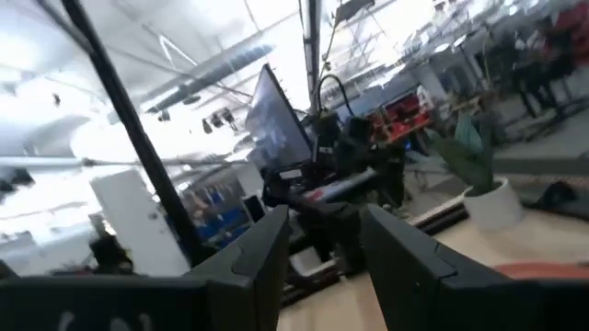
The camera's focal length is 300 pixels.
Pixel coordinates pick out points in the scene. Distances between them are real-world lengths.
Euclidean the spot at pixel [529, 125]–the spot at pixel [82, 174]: 6.33 m
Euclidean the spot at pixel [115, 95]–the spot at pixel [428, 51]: 4.98 m
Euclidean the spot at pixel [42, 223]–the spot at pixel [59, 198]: 0.35 m
